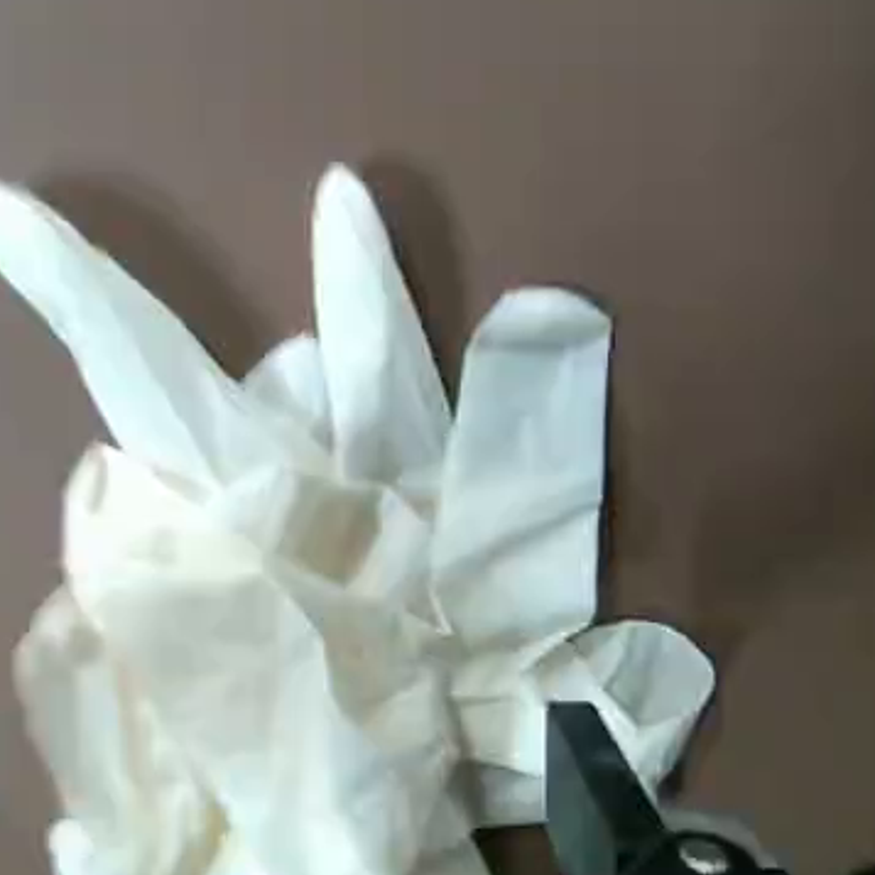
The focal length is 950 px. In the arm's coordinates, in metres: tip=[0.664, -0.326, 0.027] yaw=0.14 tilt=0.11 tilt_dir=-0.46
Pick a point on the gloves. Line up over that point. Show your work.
Gloves: at (300, 621)
Spot straight below the gripper: (274, 714)
Error right in the image ~ 0.004 m
Error up in the image ~ 0.017 m
Image right, in the arm's axes = (cos(yaw), sin(yaw)) = (cos(0.14), sin(0.14)) = (0.990, 0.140)
Image up, in the arm's axes = (-sin(yaw), cos(yaw)) = (-0.140, 0.990)
Move = error right * image right + error up * image up = 0.004 * (0.990, 0.140) + 0.017 * (-0.140, 0.990) = (0.002, 0.017) m
Goal = tip + move = (0.664, -0.326) + (0.002, 0.017) = (0.666, -0.309) m
Length of the move = sqrt(0.002**2 + 0.017**2) = 0.017 m
Lined up before moving (within 0.02 m)? 0.017 < 0.02, so yes
